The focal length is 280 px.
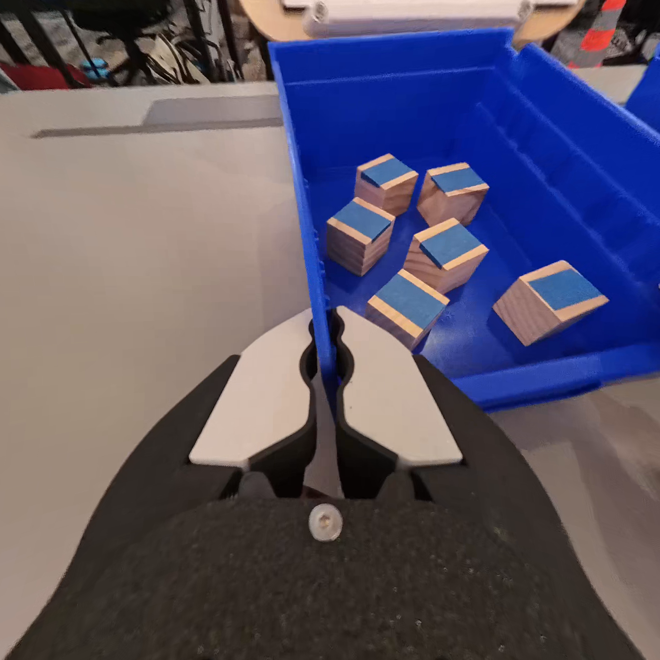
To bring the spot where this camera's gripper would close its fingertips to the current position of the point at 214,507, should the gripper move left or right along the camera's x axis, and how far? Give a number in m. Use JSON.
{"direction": "left", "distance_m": 0.020}

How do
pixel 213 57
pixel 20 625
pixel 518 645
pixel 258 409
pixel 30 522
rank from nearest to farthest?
pixel 518 645 → pixel 258 409 → pixel 20 625 → pixel 30 522 → pixel 213 57

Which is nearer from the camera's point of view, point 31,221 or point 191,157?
point 31,221

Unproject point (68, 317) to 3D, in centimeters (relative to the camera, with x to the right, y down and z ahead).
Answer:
(-22.5, -1.0, 23.8)

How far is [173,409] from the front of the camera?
0.075 meters

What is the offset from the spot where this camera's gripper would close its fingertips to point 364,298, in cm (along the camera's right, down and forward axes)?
(2.9, -1.6, 8.4)

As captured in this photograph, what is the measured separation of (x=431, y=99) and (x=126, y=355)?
0.358 metres

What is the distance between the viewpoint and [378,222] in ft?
0.699

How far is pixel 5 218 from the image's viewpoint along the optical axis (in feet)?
1.011

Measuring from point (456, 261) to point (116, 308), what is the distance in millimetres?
282

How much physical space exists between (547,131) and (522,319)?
0.490ft

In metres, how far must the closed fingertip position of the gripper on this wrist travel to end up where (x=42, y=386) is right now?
0.227

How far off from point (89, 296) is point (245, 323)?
149 mm

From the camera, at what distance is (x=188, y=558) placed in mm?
45

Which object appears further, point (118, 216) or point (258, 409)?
point (118, 216)

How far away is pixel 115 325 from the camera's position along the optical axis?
0.234 metres

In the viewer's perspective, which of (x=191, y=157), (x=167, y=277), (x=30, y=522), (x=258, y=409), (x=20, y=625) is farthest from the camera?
(x=191, y=157)

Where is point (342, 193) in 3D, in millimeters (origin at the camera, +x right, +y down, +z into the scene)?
(13, -141, 287)

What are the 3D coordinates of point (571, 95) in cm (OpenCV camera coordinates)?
(17.0, -16.5, 19.5)

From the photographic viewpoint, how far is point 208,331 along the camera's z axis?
0.756 ft

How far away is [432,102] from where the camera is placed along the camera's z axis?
26.9 centimetres

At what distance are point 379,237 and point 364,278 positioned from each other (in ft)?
0.121

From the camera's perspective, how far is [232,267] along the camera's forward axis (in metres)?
0.268

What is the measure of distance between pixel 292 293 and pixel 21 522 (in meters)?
0.225

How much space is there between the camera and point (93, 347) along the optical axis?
0.731 ft

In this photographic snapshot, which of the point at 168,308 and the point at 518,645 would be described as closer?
the point at 518,645

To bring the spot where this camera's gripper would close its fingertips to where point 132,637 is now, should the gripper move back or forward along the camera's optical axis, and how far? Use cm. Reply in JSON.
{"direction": "back", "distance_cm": 10.6}
